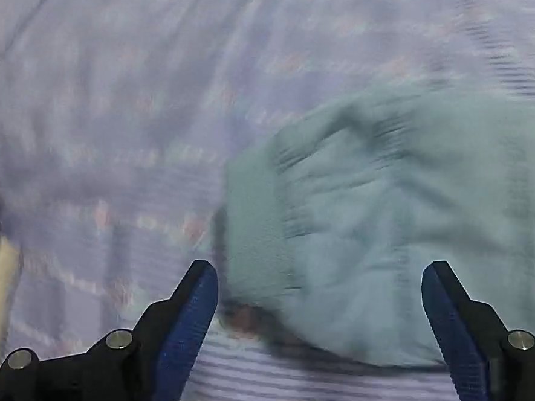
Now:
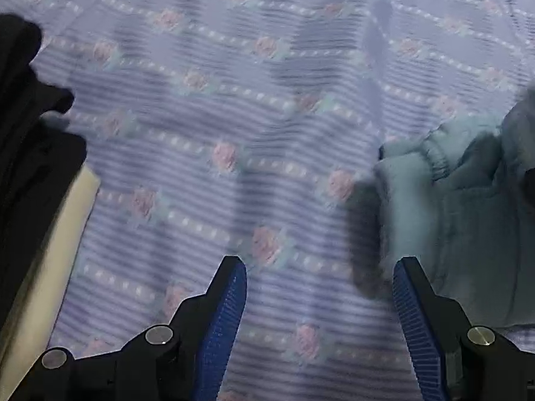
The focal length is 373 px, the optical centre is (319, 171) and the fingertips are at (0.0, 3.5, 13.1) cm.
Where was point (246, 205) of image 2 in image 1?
[113, 260]
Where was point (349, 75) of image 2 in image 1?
[203, 116]
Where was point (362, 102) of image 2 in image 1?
[217, 141]
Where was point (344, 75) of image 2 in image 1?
[197, 117]
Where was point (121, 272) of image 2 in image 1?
[33, 323]
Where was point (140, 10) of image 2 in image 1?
[49, 93]
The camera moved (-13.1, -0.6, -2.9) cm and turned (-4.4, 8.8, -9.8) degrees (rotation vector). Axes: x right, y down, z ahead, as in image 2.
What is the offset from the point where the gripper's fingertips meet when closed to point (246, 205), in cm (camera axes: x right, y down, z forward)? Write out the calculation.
In image 1: (113, 260)
Lens distortion: too large to triangulate
Depth: about 22.7 cm
Right of the camera = (x - centre x) * depth / focal length = (246 - 319) * 22.7 / 373 = -4.4 cm
Down from the camera = (y - centre y) * depth / focal length = (205 - 171) * 22.7 / 373 = 2.1 cm
Offset = (right, down, depth) - fingertips = (-4.4, 2.1, 22.7) - (0.0, 3.5, 13.1) = (-4.4, -1.4, 9.6) cm
Is that point where the fingertips would close? no
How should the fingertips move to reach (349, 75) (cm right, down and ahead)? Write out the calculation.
In image 1: (203, 116)
Lens distortion: small
Corrected for the turn = (203, 116) rotated by (4.4, -8.8, 9.8) degrees = (149, 56)
Parallax in x = 149 - 349 = -200 px
Pixels from centre = 149 - 319 = -170 px
Depth = (focal length * move right - pixels from centre * move ahead) / parallax = (373 * (-13.1) - (-170) * (-2.9)) / (-200) = (-4886.3 - 493) / (-200) = -5379.3 / (-200) = 26.9 cm
Right of the camera: about 2.3 cm
Down from the camera: about -7.2 cm
Offset = (right, down, depth) - fingertips = (2.3, -7.2, 26.9) - (0.0, 3.5, 13.1) = (2.3, -10.7, 13.8) cm
Is that point where the fingertips would close? no
